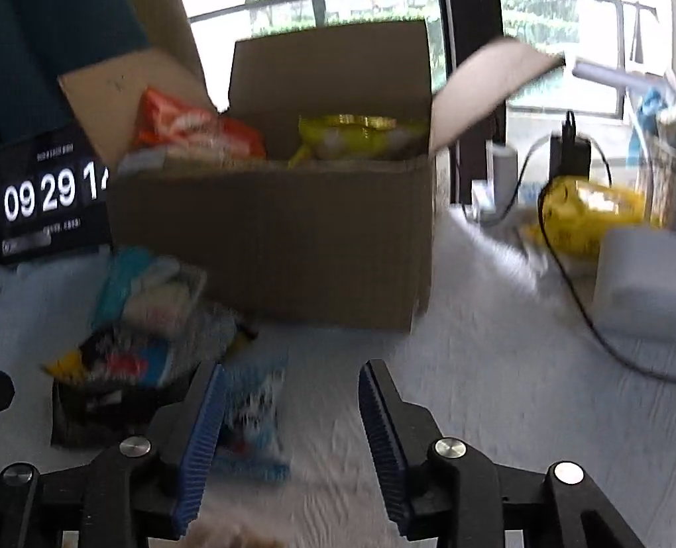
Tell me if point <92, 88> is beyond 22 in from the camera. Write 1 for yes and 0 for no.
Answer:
0
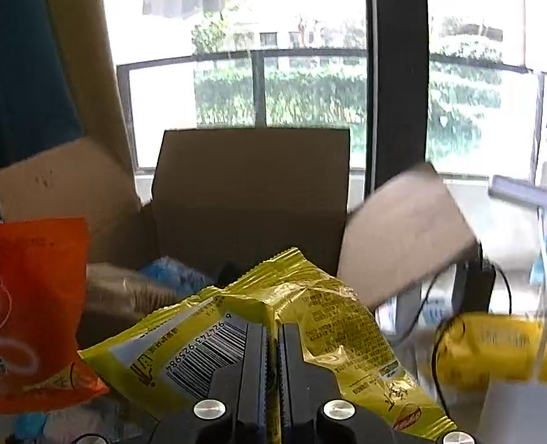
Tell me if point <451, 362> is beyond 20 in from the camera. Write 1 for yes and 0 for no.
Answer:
0
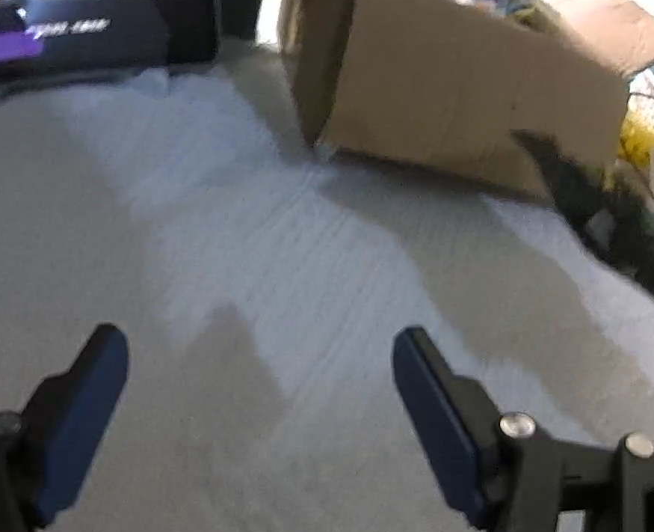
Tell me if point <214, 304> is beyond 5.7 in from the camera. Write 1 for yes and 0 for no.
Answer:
1
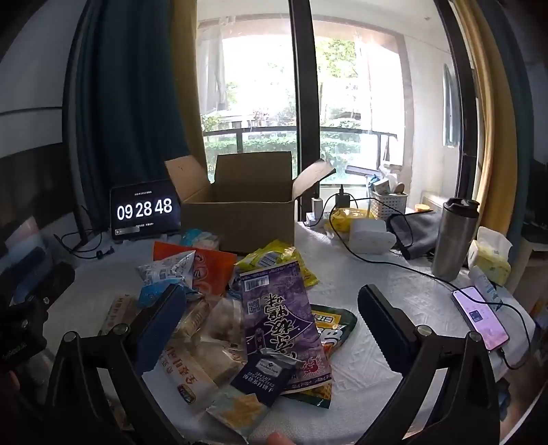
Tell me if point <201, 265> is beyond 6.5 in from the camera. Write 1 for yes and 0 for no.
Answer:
1
